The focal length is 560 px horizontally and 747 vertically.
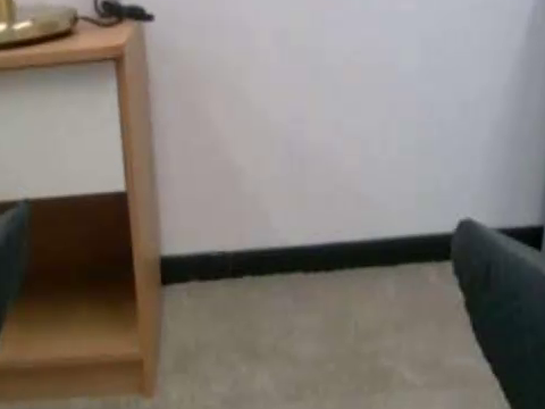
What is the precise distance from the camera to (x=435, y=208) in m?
1.248

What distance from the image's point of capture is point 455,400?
36.15 inches

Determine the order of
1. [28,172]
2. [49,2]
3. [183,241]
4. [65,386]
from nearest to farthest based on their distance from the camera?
[28,172]
[65,386]
[49,2]
[183,241]

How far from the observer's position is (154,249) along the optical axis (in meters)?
1.052

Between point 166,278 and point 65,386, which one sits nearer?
point 65,386

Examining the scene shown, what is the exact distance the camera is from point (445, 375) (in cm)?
96.5

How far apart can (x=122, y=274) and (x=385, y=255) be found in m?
0.572

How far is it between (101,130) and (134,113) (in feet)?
0.285

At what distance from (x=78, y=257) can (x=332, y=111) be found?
570mm

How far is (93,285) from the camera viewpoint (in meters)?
1.054

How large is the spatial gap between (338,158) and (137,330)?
50.8cm

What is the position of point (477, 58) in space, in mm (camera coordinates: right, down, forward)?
(403, -218, 1183)

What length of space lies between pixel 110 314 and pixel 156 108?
338 mm

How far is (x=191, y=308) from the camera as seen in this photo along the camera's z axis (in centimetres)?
112.6

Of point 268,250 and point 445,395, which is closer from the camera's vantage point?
point 445,395

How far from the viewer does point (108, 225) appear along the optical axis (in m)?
1.105

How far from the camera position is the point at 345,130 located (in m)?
1.184

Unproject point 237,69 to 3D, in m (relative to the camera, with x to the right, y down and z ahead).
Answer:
(-0.073, -0.203, 1.129)

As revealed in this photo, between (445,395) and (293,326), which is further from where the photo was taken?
(293,326)

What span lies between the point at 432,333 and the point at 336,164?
1.050ft

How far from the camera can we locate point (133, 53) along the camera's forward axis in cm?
88.2

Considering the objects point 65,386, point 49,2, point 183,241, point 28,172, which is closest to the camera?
point 28,172

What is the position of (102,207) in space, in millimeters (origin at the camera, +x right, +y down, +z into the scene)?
(-345, 4, 1093)
